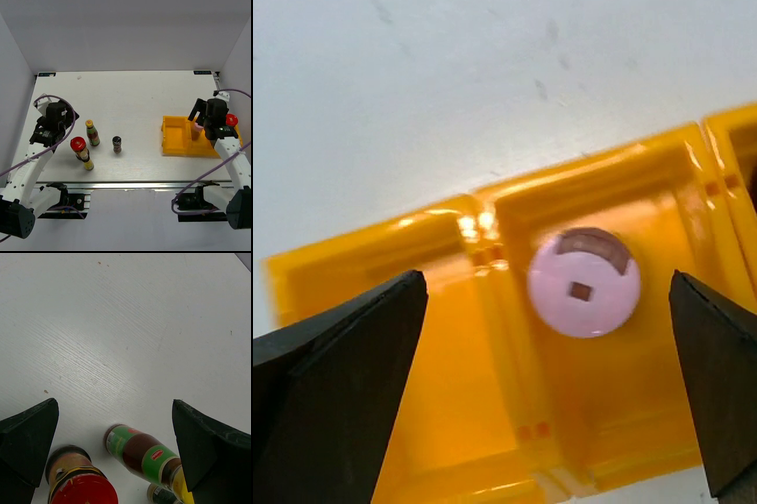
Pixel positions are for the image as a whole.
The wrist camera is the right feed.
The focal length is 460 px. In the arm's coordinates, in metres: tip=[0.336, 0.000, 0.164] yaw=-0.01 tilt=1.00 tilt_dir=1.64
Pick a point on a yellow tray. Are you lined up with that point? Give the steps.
Yellow tray: at (602, 411)
Where the gripper would land if it went straight down: (564, 282)
Gap right in the image ≈ 0.010 m
Gap up in the image ≈ -0.081 m
Image right, in the arm's axes = (cos(yaw), sin(yaw)) = (cos(-0.01), sin(-0.01)) = (1.000, -0.010)
Image up, in the arm's axes = (-sin(yaw), cos(yaw)) = (0.010, 1.000)
Move = gap right * image right + gap up * image up = 0.010 * (1.000, -0.010) + (-0.081) * (0.010, 1.000) = (0.009, -0.081) m
Target = tip + move = (0.336, 0.000) + (0.009, -0.081) = (0.345, -0.081) m
Length of the move = sqrt(0.009^2 + (-0.081)^2) = 0.081 m
Lined up (within 0.02 m)? 0.081 >= 0.02, so no
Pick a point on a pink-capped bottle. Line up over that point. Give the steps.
Pink-capped bottle: at (585, 282)
Where the gripper would land if it went straight down: (564, 282)
Gap right in the image ≈ 0.009 m
Gap up in the image ≈ 0.000 m
Image right, in the arm's axes = (cos(yaw), sin(yaw)) = (cos(-0.01), sin(-0.01)) = (1.000, -0.010)
Image up, in the arm's axes = (-sin(yaw), cos(yaw)) = (0.010, 1.000)
Move = gap right * image right + gap up * image up = 0.009 * (1.000, -0.010) + 0.000 * (0.010, 1.000) = (0.009, 0.000) m
Target = tip + move = (0.336, 0.000) + (0.009, 0.000) = (0.345, 0.000) m
Length of the move = sqrt(0.009^2 + 0.000^2) = 0.009 m
Lined up before moving (within 0.02 m)? 0.009 < 0.02, so yes
